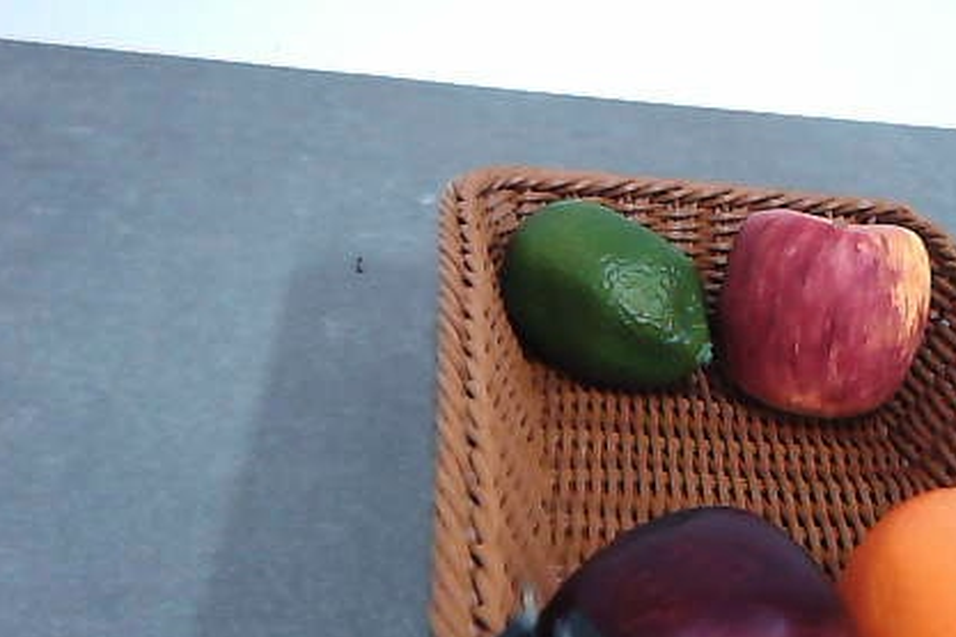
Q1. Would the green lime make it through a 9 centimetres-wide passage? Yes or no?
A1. Yes.

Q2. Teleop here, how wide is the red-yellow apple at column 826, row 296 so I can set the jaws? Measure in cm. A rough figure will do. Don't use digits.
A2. Seven centimetres.

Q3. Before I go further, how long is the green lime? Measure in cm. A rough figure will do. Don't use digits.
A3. Eight centimetres.

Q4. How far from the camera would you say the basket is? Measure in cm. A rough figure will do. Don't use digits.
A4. Thirty-four centimetres.

